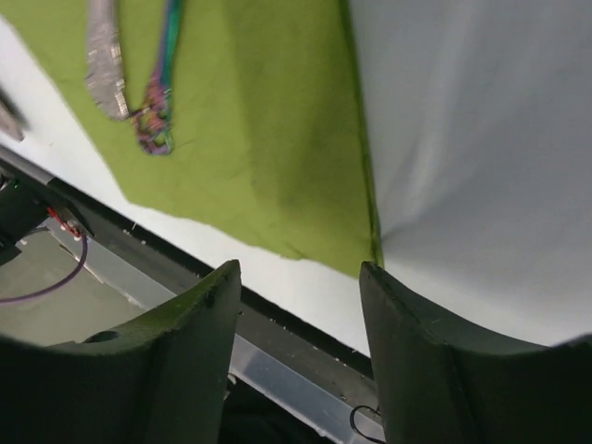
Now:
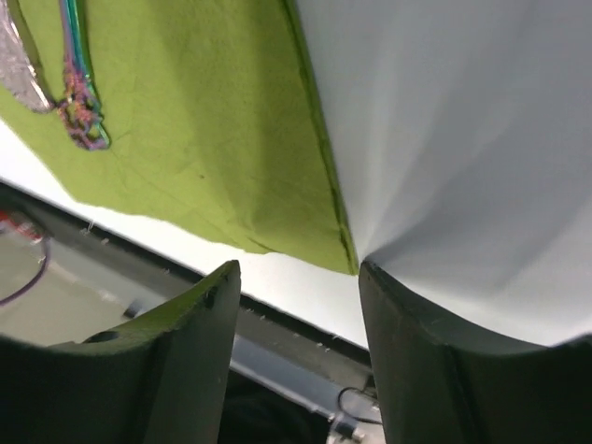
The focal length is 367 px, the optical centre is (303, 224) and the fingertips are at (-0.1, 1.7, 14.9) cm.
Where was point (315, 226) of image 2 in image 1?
[349, 234]
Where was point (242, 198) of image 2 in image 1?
[285, 205]
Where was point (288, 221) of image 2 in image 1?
[325, 228]
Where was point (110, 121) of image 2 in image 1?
[177, 130]
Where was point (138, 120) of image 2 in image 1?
[203, 130]
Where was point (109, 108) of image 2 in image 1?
[179, 119]
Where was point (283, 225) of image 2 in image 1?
[319, 232]
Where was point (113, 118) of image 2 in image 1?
[180, 127]
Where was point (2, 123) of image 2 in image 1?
[76, 129]
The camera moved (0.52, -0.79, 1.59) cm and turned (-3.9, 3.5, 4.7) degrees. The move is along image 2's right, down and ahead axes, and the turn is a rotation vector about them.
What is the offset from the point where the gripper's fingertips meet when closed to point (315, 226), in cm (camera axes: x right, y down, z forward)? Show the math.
Match in image 1: (349, 234)
Lens distortion: small
Corrected for the turn = (349, 234) rotated by (3.9, -3.5, -4.7) degrees = (326, 206)
Parallax in y = 206 - 226 = -20 px
Pixels from centre = 206 - 224 = -18 px
Depth = (focal length × move down - pixels from centre × move ahead) / parallax = (367 × (-0.79) - (-18) × 1.59) / (-20) = (-289.93 - (-28.62)) / (-20) = -261.31 / (-20) = 13.1 cm
Right of the camera = (x - centre x) × depth / focal length = (315 - 303) × 13.1 / 367 = 0.4 cm
Down from the camera = (y - centre y) × depth / focal length = (226 - 224) × 13.1 / 367 = 0.1 cm
Offset = (right, down, depth) - fingertips = (0.4, 0.1, 13.1) - (-0.1, 1.7, 14.9) = (0.5, -1.6, -1.8) cm
Between the fingers? no
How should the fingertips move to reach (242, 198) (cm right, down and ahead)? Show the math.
Match in image 1: (285, 205)
Lens distortion: small
Corrected for the turn = (285, 205) rotated by (3.9, -3.5, -4.7) degrees = (260, 182)
Parallax in x = 260 - 242 = 18 px
Pixels from centre = 260 - 303 = -43 px
Depth = (focal length × move right - pixels from centre × move ahead) / parallax = (367 × 0.52 - (-43) × 1.59) / 18 = (190.84 - (-68.37)) / 18 = 259.21 / 18 = 14.4 cm
Right of the camera = (x - centre x) × depth / focal length = (242 - 303) × 14.4 / 367 = -2.4 cm
Down from the camera = (y - centre y) × depth / focal length = (198 - 224) × 14.4 / 367 = -1.0 cm
Offset = (right, down, depth) - fingertips = (-2.4, -1.0, 14.4) - (-0.1, 1.7, 14.9) = (-2.3, -2.7, -0.5) cm
Between the fingers? no
